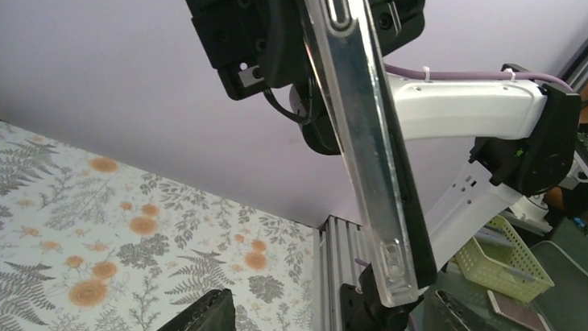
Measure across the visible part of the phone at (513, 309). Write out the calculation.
Real size ≈ 16.2 cm
Opposite edges: (489, 298), (548, 327)
Size in pixels = sqrt((548 - 489)^2 + (327 - 298)^2) = 66 px
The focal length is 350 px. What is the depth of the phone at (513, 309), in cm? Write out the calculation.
Distance = focal length * real size / size in pixels = 350 * 16.2 / 66 = 85.9 cm
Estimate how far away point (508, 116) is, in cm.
33.8
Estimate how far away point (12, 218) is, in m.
0.486
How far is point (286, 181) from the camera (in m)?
0.784
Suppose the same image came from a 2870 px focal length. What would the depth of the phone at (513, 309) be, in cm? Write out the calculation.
Distance = focal length * real size / size in pixels = 2870 * 16.2 / 66 = 704.5 cm
